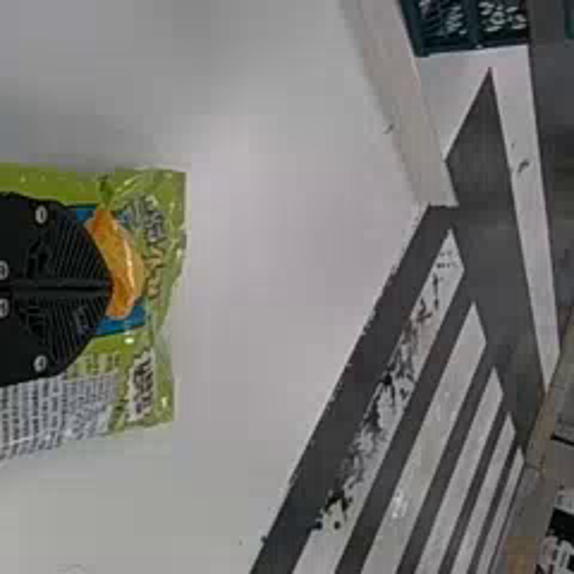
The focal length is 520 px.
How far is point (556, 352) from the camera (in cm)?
586.3
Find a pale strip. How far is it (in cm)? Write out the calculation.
Position in the image: (395, 101)
Edge pixels: (380, 108), (423, 94)
Span in pixels = sqrt((423 - 380)^2 + (108 - 94)^2) = 45 px
Real span: about 4.6 cm
Depth = focal length * real span / span in pixels = 520 * 4.6 / 45 = 53.2 cm
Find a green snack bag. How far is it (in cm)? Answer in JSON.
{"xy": [159, 216], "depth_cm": 31.5}
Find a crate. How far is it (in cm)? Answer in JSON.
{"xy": [429, 29], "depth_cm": 56.1}
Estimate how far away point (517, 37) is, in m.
0.516
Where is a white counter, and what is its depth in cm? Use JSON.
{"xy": [266, 297], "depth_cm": 46.4}
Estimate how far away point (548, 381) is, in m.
5.832
